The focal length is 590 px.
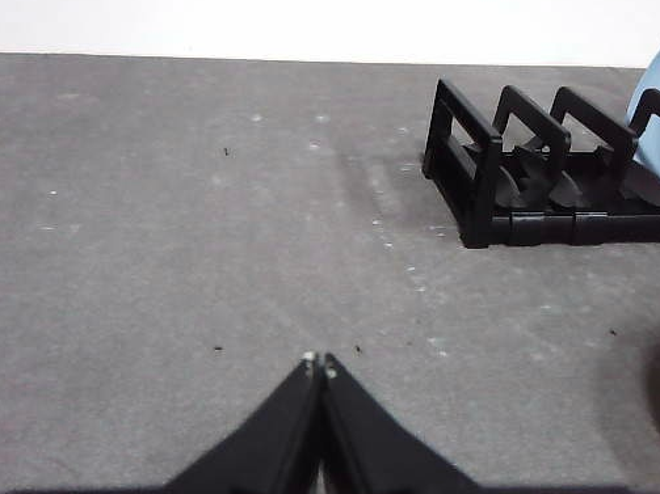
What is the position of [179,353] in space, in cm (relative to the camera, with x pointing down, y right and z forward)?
(5.3, -7.5, 29.3)

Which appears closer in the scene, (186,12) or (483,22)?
(186,12)

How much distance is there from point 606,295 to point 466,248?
0.288ft

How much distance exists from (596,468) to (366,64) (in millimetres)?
573

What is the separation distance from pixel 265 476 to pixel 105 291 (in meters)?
0.274

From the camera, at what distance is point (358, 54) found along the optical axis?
2.445ft

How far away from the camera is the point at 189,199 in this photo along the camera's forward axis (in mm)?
421

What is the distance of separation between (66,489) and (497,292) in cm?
24.9

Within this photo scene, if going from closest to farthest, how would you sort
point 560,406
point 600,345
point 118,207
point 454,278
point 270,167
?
point 560,406, point 600,345, point 454,278, point 118,207, point 270,167

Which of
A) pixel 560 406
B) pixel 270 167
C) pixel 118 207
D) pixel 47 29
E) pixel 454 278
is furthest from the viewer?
pixel 47 29

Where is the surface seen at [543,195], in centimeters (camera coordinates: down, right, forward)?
(-3.5, 14.5, 40.8)

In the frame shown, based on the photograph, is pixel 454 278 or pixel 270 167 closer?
pixel 454 278

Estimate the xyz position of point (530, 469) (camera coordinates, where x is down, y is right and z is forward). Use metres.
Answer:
(0.095, 0.085, 0.254)

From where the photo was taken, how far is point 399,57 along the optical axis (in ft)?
2.482

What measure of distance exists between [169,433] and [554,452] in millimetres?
167

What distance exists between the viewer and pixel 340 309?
13.10 inches

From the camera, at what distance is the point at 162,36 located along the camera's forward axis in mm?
694

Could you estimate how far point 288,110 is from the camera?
585 millimetres

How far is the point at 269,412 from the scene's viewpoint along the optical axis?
101 mm

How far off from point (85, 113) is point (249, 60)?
23.7 cm

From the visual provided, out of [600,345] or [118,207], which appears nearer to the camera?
[600,345]

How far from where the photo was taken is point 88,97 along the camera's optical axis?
57.4 centimetres

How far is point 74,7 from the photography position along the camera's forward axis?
66.2 centimetres
